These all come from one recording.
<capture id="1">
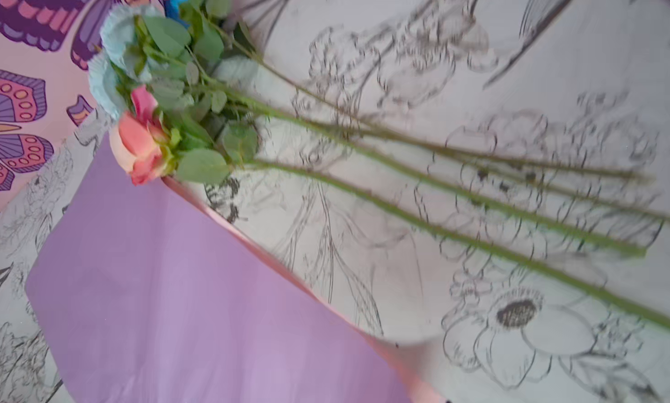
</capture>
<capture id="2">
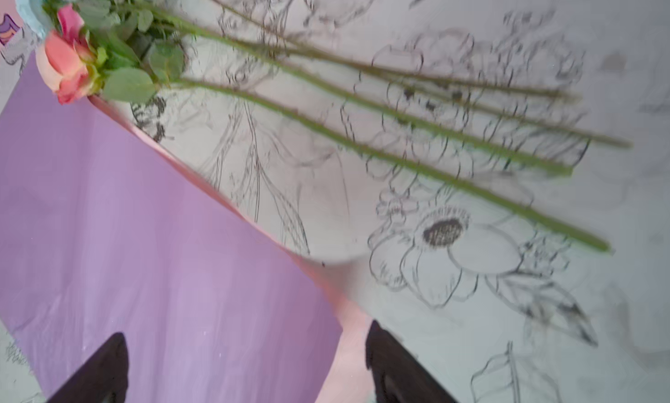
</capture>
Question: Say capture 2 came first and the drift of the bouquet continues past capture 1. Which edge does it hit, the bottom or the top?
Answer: the bottom

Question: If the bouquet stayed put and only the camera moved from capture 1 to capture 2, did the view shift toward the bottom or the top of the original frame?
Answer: the bottom

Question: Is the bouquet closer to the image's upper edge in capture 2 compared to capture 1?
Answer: yes

